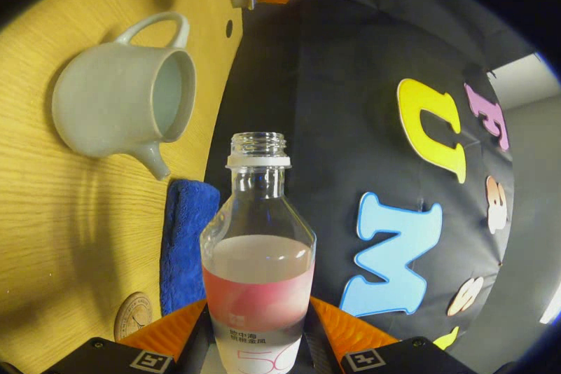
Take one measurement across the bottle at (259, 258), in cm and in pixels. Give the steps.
Actual span ≈ 4.9 cm
Edge pixels: (202, 258), (314, 258)
Span in the image = 314 − 202 = 112 px
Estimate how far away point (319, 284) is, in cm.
47.2
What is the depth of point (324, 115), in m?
0.44
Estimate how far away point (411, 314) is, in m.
0.49
